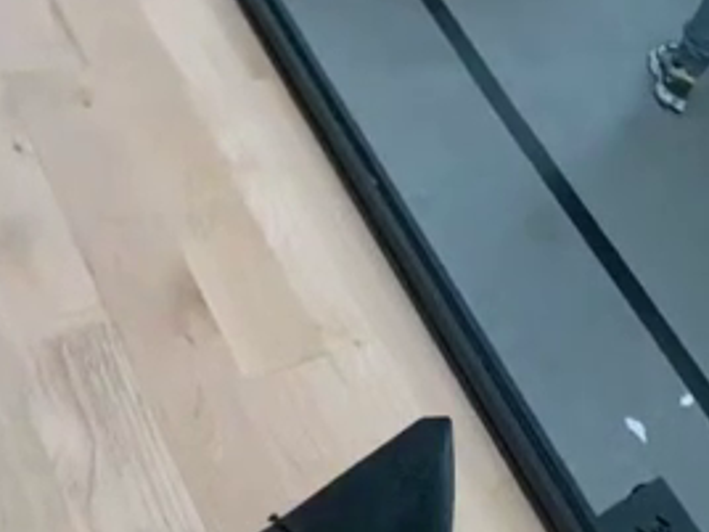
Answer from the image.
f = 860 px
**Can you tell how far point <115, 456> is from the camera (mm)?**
Approx. 400 mm

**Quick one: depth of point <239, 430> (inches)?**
Approx. 16.7 in

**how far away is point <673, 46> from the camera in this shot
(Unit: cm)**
Approx. 251.2 cm

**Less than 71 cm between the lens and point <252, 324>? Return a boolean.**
True

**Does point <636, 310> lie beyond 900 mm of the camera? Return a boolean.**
True

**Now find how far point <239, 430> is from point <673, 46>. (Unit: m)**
Approx. 2.444 m

